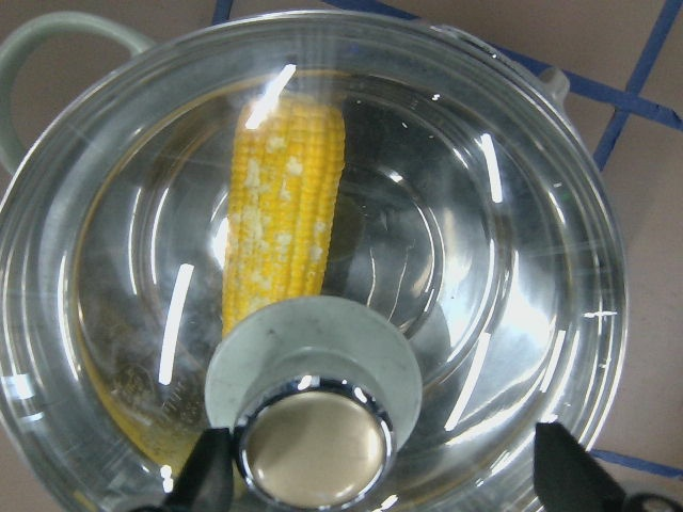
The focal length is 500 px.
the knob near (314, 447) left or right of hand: Left
